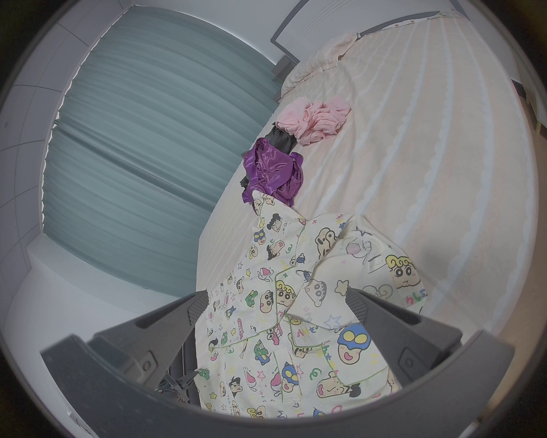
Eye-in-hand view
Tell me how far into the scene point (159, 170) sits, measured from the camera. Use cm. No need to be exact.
About 120cm
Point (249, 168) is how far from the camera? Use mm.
About 510mm
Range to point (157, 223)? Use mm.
About 1405mm
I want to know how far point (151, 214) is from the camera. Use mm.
About 1341mm
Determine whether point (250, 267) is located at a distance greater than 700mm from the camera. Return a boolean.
False
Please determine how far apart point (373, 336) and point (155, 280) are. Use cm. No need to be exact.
About 244cm
